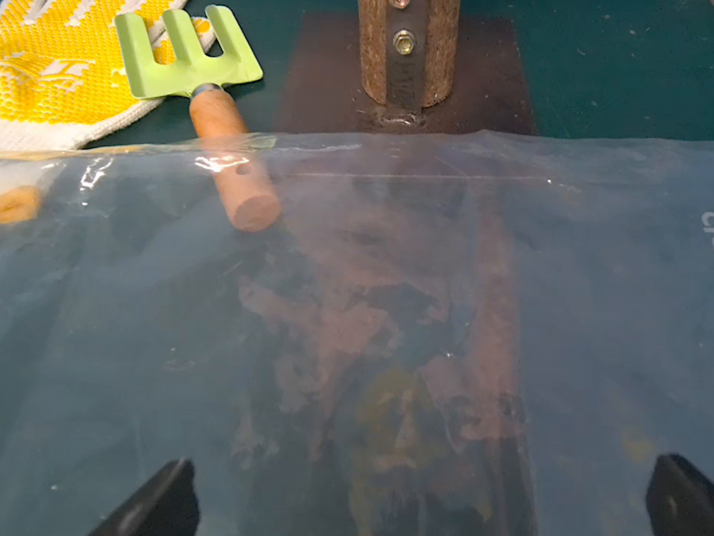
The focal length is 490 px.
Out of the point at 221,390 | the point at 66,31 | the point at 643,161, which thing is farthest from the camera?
the point at 66,31

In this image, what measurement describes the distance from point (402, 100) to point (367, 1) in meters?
0.051

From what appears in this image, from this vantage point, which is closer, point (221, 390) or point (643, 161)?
point (221, 390)

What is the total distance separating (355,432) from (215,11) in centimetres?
28.3

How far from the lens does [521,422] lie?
0.169 metres

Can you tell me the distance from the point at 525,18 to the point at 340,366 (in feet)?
0.936

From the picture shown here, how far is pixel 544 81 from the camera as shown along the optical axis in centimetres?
29.1

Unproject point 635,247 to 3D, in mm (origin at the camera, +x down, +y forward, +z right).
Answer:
(-9, 207, 126)

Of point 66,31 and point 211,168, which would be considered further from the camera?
point 66,31

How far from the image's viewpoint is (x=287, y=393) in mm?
180

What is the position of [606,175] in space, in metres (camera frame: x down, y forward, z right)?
(-0.045, 0.238, 0.130)

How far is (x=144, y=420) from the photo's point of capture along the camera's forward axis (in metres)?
0.178

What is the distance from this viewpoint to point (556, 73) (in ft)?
0.966

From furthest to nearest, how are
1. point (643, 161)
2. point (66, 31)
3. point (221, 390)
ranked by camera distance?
point (66, 31) > point (643, 161) > point (221, 390)

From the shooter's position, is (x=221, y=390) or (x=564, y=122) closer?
(x=221, y=390)

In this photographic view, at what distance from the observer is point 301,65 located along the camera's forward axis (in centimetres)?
30.9

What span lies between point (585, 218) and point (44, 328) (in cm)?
23.1

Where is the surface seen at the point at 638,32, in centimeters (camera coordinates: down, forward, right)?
(-15.8, 32.3, 20.4)

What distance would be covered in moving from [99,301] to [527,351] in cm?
16.9

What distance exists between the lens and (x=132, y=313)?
7.91 inches

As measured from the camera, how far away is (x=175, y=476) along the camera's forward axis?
0.097 m

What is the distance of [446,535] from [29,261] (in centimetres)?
19.4

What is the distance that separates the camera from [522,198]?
228 millimetres
